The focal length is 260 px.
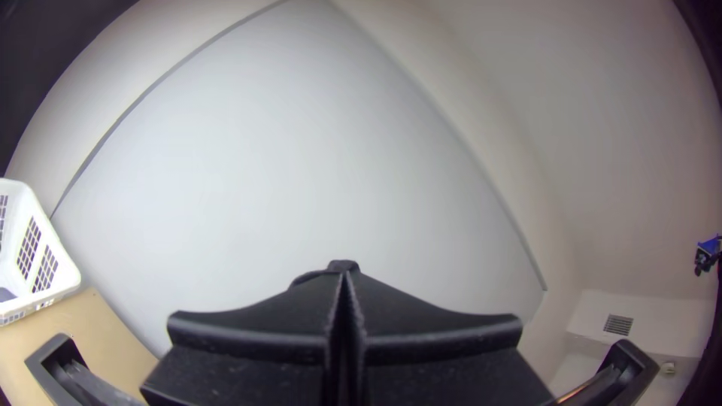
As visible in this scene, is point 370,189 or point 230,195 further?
point 370,189

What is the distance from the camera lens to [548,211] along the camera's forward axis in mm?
1053

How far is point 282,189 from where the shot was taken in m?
0.744

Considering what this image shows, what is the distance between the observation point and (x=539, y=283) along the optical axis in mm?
1037

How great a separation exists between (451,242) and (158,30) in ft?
4.694

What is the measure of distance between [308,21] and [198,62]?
1.456 feet

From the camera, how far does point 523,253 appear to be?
100.4 cm

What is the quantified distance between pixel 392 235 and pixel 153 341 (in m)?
0.869

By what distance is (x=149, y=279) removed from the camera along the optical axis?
606 millimetres

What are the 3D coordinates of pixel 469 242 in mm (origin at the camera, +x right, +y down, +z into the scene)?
(488, 133, 909)

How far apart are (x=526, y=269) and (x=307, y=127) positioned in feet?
3.811

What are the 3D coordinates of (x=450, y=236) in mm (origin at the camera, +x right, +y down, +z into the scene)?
(390, 104, 885)

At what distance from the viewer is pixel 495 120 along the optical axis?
3.200ft

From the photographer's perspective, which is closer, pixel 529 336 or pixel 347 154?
pixel 347 154

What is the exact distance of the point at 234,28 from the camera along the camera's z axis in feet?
2.408

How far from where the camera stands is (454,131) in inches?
36.62

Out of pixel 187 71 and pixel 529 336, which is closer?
pixel 187 71

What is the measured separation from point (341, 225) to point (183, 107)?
25.40 inches

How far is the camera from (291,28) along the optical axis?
79.1 cm

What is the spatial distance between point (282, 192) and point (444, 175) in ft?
1.896

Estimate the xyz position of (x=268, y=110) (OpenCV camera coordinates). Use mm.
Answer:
(-232, -304, 751)
